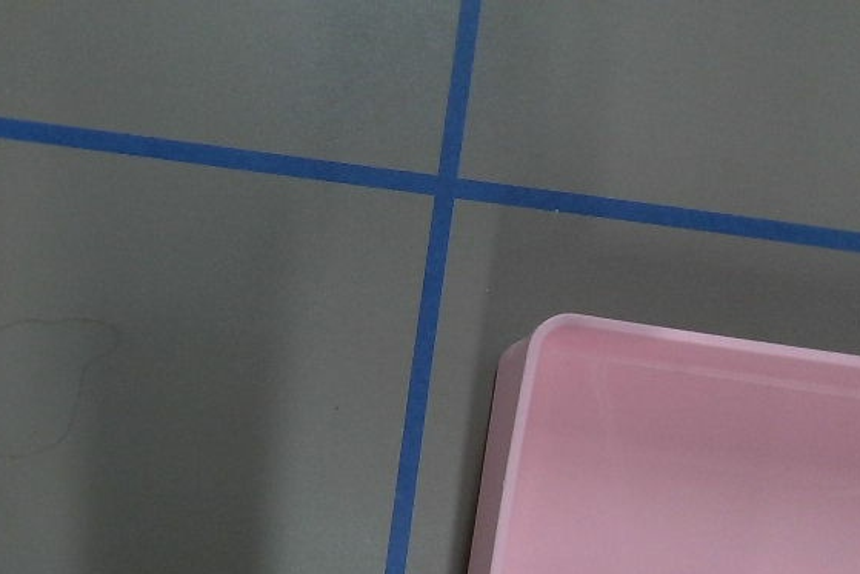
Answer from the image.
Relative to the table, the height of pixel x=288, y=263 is 0.000 metres.
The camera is 0.358 metres above the table.
